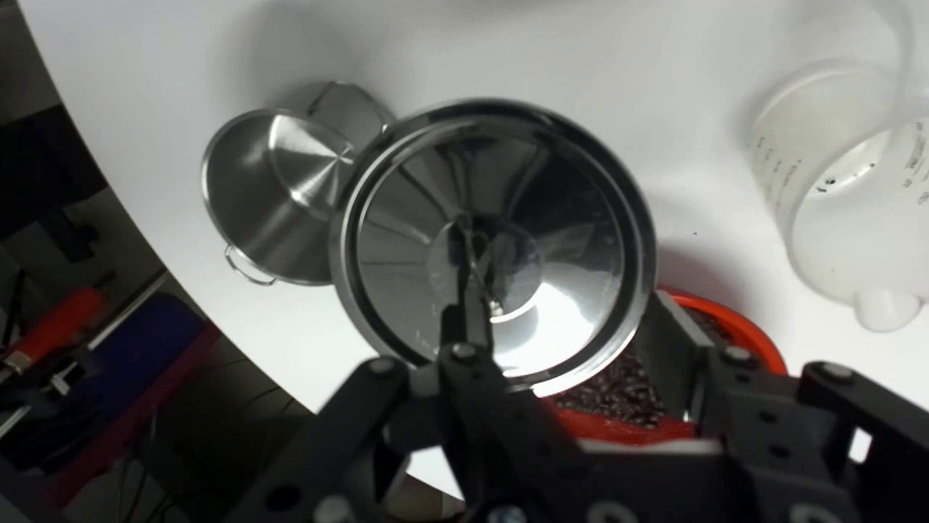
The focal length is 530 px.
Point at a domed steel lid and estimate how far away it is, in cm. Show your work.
Pixel: (485, 164)
Endpoints: (339, 202), (654, 279)
Span in the image = √((654 - 339)² + (279 - 202)²) = 324 px
Real span ≈ 9.5 cm
Distance = focal length × real span / span in the image = 530 × 9.5 / 324 = 15.5 cm
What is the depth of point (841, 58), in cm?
25.2
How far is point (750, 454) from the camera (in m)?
0.087
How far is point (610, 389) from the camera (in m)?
0.359
